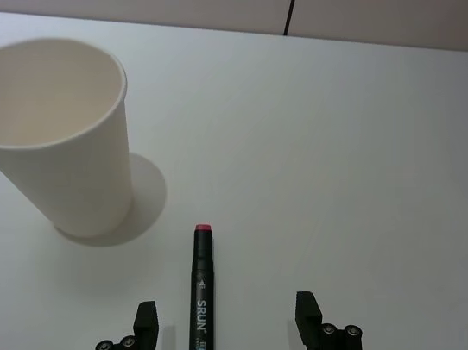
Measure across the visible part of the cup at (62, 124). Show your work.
Physical size ≈ 9.0 cm
Endpoints: (9, 180), (120, 65)
Apparent size = √((120 − 9)² + (180 − 65)²) = 160 px
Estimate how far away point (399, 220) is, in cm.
29.8
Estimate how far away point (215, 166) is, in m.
0.314
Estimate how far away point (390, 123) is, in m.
0.360
